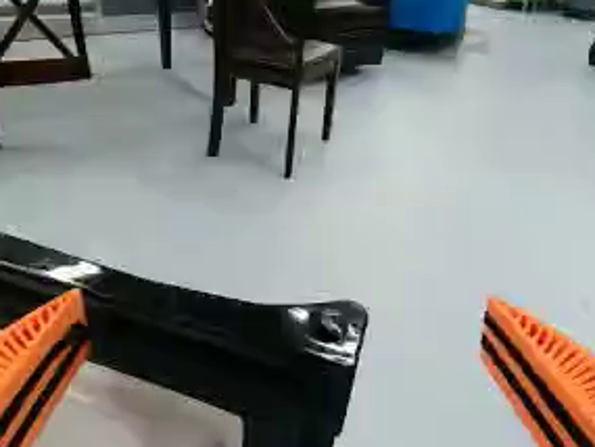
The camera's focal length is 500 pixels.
| depth reading for the surface at column 30, row 186 (m) | 1.73 |
| the surface at column 431, row 107 z-depth (m) | 2.89 |
| Distance (the surface at column 460, row 312, the surface at column 399, row 109) (m) | 1.64 |
| 3D distance between the surface at column 556, row 314 and the surface at column 545, row 72 (m) | 3.10 |
| true distance the surface at column 514, row 105 to the surface at column 30, row 186 (m) | 2.74 |
| the surface at column 556, row 314 or the surface at column 399, row 109 in front | surface at column 556, row 314 |
| camera range to the surface at column 545, row 72 (m) | 3.92 |
| measured depth of the surface at column 514, row 105 (m) | 3.09 |
